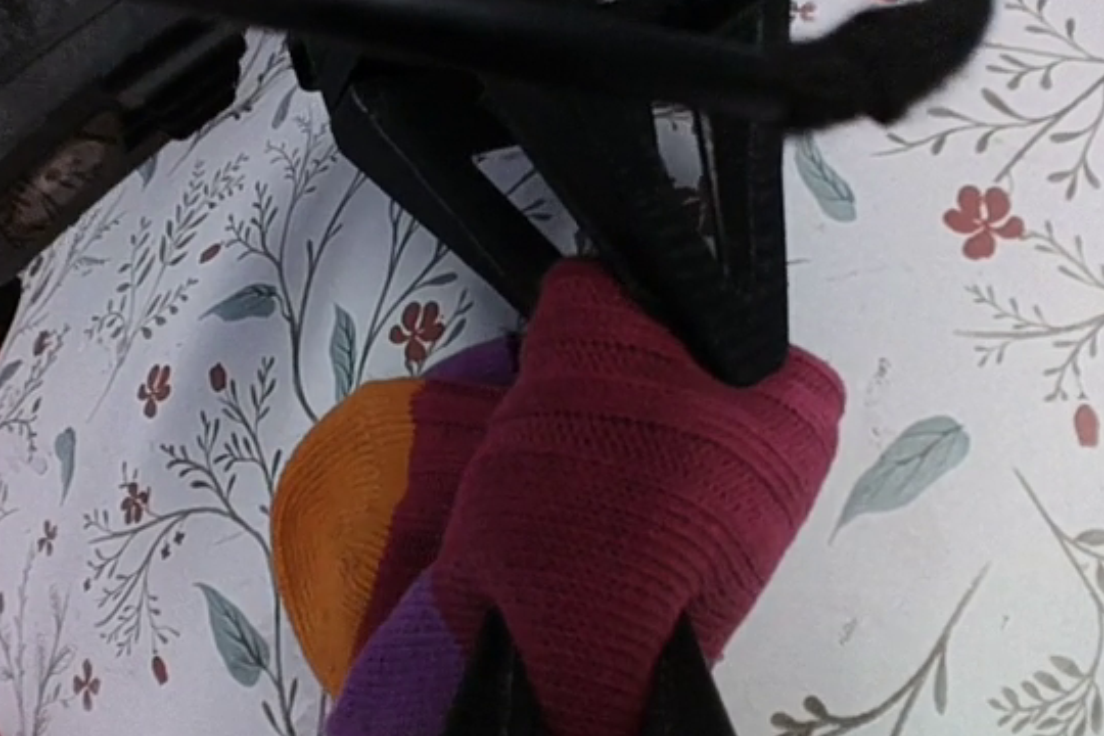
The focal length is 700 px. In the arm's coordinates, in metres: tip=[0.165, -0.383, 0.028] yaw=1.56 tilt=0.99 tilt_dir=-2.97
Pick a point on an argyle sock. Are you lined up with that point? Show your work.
Argyle sock: pixel (636, 493)
Going straight down, the gripper lands at: (588, 640)
Error right in the picture ≈ 0.012 m
Error up in the picture ≈ 0.017 m
Picture right, in the arm's axes = (cos(yaw), sin(yaw)) = (cos(1.56), sin(1.56)) = (0.011, 1.000)
Picture up, in the arm's axes = (-sin(yaw), cos(yaw)) = (-1.000, 0.011)
Move = error right * picture right + error up * picture up = 0.012 * (0.011, 1.000) + 0.017 * (-1.000, 0.011) = (-0.017, 0.012) m
Goal = tip + move = (0.165, -0.383) + (-0.017, 0.012) = (0.148, -0.371) m
Length of the move = sqrt((-0.017)^2 + 0.012^2) = 0.021 m
Lined up (within 0.02 m)? 0.021 >= 0.02, so no
